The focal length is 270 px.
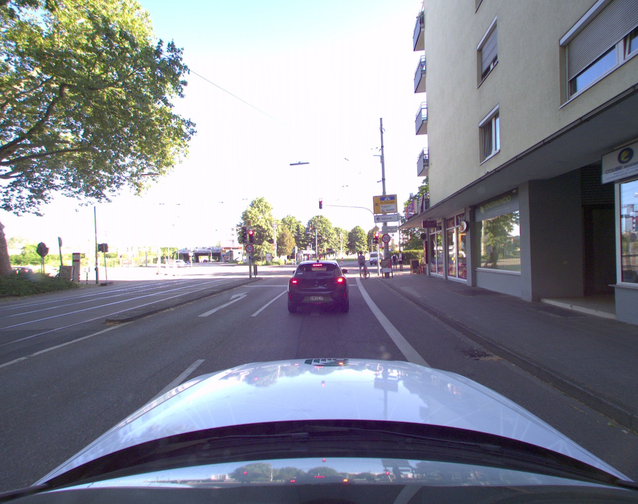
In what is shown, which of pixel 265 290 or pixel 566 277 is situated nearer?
pixel 566 277

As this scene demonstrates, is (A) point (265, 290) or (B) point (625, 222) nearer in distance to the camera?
(B) point (625, 222)

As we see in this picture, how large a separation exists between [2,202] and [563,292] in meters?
25.2

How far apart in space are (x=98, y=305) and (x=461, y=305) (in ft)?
38.0

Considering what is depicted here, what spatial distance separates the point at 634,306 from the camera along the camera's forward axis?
179 inches

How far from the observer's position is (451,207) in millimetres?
10742

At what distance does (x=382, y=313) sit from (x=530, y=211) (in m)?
4.71

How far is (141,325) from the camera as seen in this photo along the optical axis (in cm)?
620

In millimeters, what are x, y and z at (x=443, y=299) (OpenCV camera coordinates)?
(3777, 1426, 8050)

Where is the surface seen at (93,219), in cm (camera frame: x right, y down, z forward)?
(-1620, -229, 1949)

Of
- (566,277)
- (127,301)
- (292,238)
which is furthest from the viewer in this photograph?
(292,238)

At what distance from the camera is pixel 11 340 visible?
515 cm

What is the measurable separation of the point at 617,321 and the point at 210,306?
9.53 meters

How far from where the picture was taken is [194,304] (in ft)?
29.3

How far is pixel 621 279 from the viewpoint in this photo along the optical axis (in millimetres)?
4827

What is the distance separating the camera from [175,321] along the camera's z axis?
6.47m

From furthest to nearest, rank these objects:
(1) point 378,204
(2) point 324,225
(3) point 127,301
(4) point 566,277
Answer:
1. (2) point 324,225
2. (1) point 378,204
3. (3) point 127,301
4. (4) point 566,277

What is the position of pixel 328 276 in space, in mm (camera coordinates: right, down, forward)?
(252, 658, 7071)

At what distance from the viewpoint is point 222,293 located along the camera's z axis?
38.2 feet

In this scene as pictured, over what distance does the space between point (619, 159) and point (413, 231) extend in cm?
3663

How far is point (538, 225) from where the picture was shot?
22.8 feet

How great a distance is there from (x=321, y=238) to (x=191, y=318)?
7182 centimetres

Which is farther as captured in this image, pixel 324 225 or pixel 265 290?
pixel 324 225
